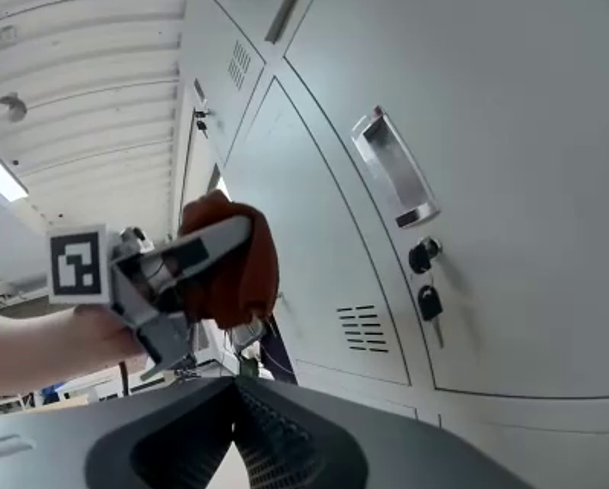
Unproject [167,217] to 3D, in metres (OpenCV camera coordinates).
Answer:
(-2.415, -0.527, 3.631)

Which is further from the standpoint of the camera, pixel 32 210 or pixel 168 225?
pixel 168 225

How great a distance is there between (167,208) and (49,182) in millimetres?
1925

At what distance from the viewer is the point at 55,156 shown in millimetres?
1310

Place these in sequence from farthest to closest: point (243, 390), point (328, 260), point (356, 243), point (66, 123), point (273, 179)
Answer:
1. point (66, 123)
2. point (273, 179)
3. point (328, 260)
4. point (356, 243)
5. point (243, 390)

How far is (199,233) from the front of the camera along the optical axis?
181 mm

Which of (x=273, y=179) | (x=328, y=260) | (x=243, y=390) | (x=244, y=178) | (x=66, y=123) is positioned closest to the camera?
(x=243, y=390)

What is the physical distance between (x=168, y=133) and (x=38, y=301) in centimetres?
365.6

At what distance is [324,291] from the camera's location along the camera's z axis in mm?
339

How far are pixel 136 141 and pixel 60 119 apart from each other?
2.596 ft

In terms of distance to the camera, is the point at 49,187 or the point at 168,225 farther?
the point at 168,225

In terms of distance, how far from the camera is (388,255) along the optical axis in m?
0.24

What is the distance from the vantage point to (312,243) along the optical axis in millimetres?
337

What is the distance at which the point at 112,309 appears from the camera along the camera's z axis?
0.14 metres

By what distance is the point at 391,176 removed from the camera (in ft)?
0.71

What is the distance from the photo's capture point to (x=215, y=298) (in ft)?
0.66

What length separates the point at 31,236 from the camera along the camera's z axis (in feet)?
5.34

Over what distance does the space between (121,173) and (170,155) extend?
0.63 m

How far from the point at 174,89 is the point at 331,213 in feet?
7.05

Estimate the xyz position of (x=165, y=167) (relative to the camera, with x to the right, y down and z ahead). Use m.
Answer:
(-1.647, -1.000, 2.435)

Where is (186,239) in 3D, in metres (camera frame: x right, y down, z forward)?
(-0.097, -0.006, 0.176)

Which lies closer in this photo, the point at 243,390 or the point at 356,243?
the point at 243,390

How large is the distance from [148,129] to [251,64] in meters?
2.20
